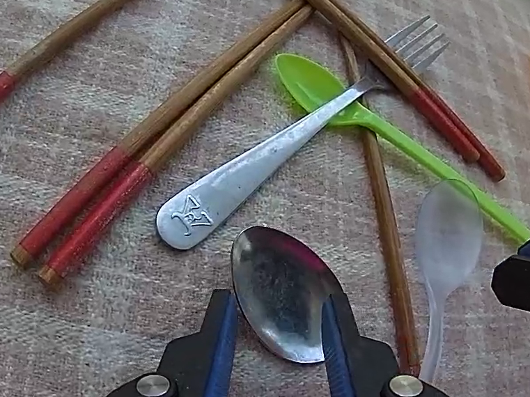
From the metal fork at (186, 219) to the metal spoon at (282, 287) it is 4 cm.
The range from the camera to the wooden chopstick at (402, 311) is 15 cm.
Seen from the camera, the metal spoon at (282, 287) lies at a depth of 13 cm.
